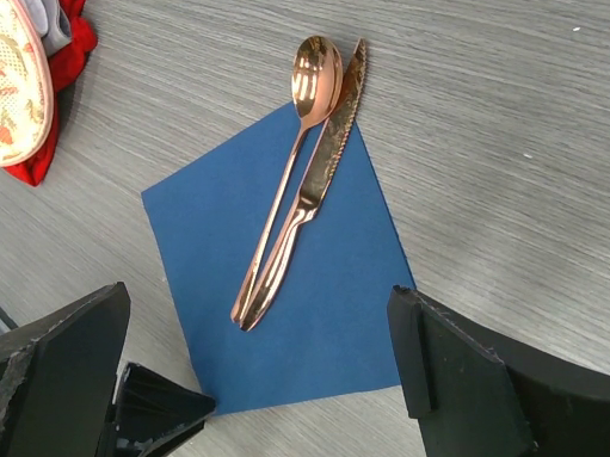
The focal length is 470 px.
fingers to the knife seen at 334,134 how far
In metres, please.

Approx. 0.182 metres

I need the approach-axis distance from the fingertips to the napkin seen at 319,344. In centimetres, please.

Approx. 7.2 centimetres

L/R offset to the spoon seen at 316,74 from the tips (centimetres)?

Right: 3.2 centimetres

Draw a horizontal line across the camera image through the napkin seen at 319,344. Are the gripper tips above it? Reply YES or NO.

YES

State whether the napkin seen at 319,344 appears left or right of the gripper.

Right

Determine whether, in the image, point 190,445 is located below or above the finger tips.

Below

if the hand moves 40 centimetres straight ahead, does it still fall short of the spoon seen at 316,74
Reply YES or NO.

NO

